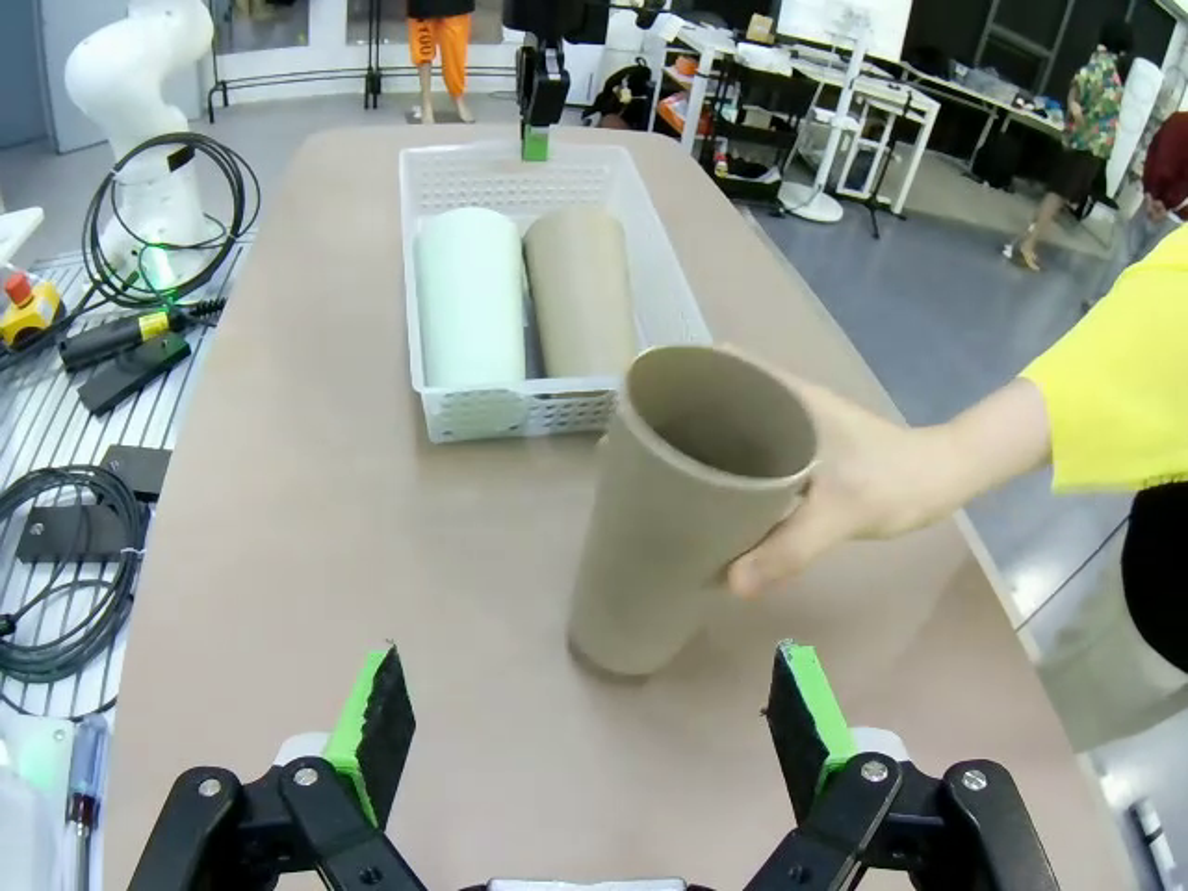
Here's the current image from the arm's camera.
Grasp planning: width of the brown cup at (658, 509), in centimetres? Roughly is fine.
Roughly 7 centimetres.

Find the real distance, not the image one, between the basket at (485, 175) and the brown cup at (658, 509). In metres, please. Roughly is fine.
Looks like 0.44 metres.

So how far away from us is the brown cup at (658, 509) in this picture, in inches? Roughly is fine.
Its depth is about 10 inches.

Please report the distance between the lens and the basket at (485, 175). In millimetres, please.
Close to 567 millimetres.

